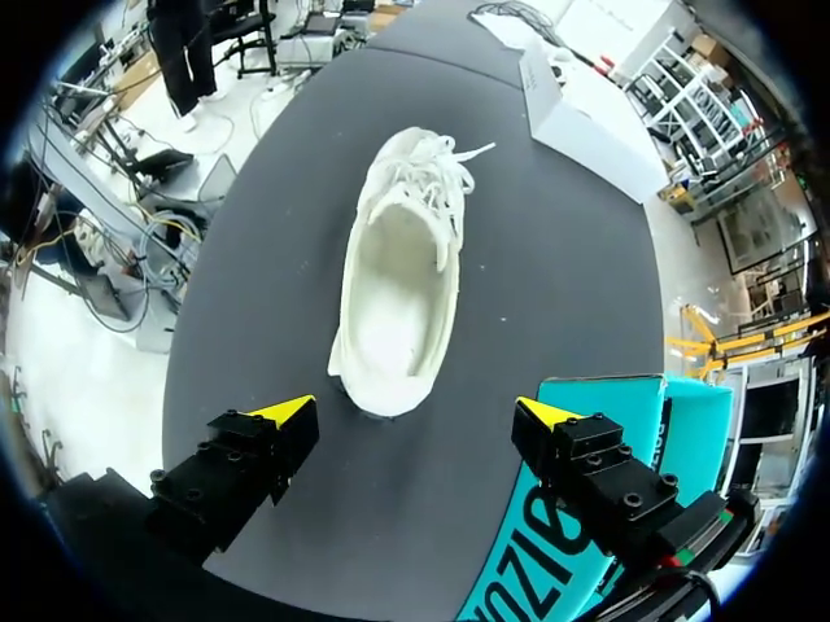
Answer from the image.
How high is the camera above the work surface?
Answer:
0.258 m
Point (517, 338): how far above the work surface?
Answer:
0.000 m
